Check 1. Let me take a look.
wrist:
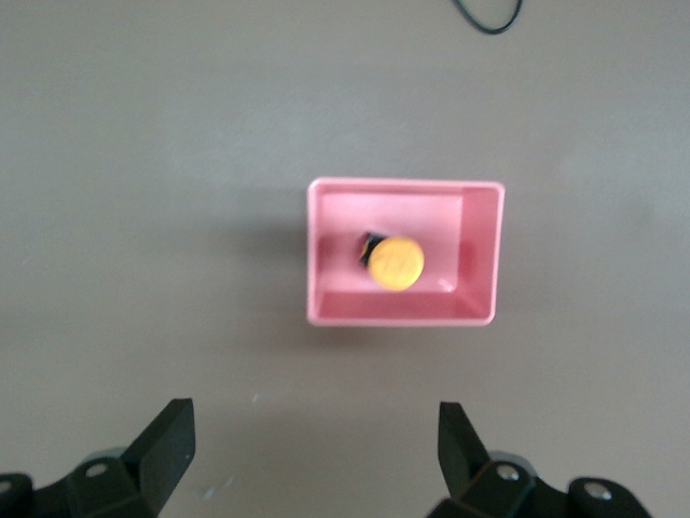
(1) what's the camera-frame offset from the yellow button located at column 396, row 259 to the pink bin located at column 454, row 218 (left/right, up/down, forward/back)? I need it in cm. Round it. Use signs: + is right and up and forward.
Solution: +6, +4, +8
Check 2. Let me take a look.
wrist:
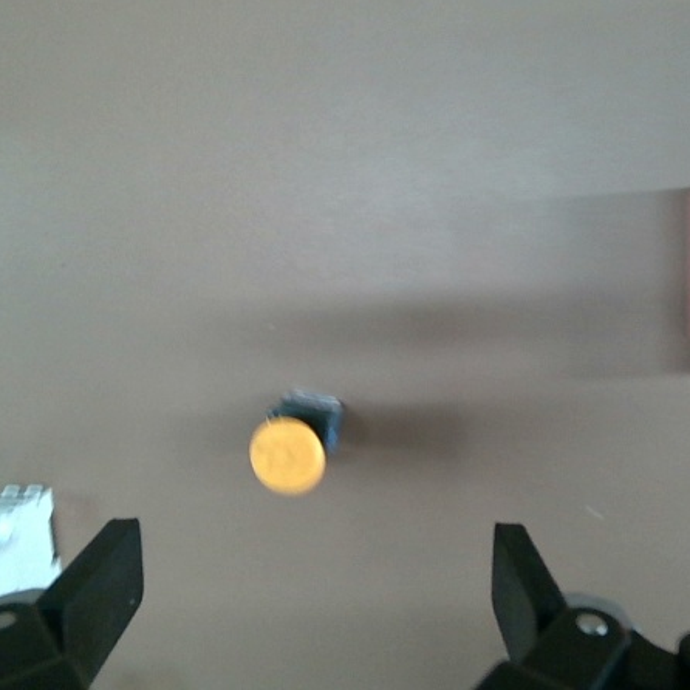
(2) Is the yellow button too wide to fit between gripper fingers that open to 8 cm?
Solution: nope
